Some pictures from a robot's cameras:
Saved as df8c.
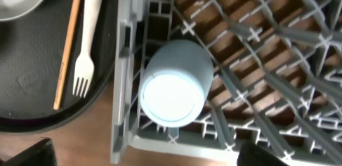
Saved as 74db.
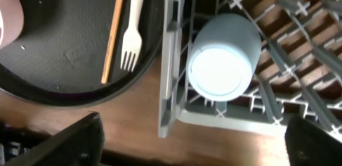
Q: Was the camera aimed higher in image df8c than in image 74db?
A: Yes
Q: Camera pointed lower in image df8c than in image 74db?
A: No
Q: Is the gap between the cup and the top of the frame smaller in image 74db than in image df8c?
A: Yes
